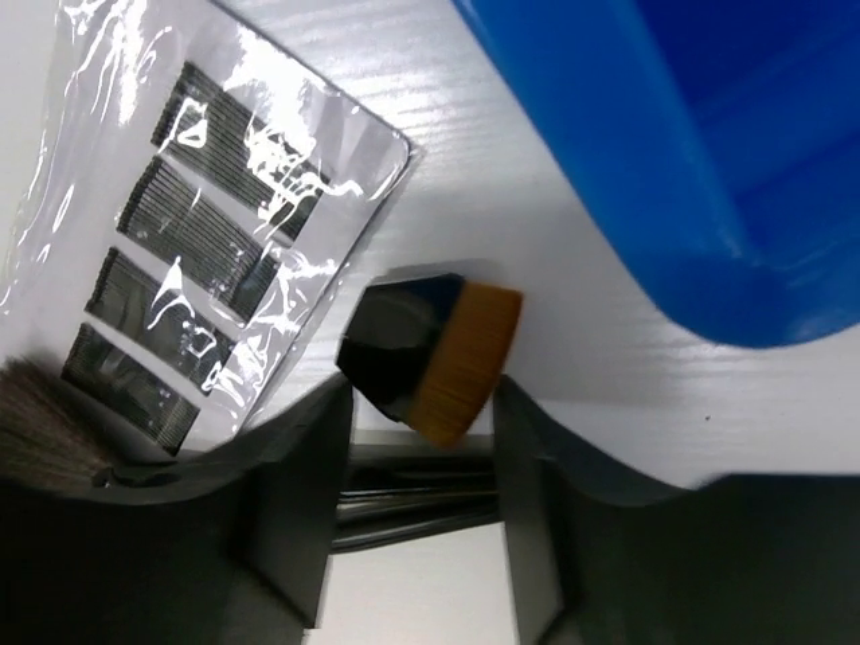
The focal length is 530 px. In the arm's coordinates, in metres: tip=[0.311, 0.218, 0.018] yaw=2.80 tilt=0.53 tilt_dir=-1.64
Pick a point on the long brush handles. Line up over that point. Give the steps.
Long brush handles: at (403, 504)
Where the gripper would land: (421, 386)
Offset right in the picture ≈ -0.007 m
Offset up in the picture ≈ -0.044 m
Picture right, in the arm's axes = (cos(yaw), sin(yaw)) = (cos(2.80), sin(2.80)) = (-0.942, 0.335)
Picture up, in the arm's axes = (-sin(yaw), cos(yaw)) = (-0.335, -0.942)
Move = offset right × picture right + offset up × picture up = -0.007 × (-0.942, 0.335) + (-0.044) × (-0.335, -0.942) = (0.021, 0.039) m
Goal = tip + move = (0.311, 0.218) + (0.021, 0.039) = (0.332, 0.257) m
Length of the move = √(0.021² + 0.039²) = 0.044 m
Lined up before the move (within 0.02 m)? 0.044 ≥ 0.02, so no
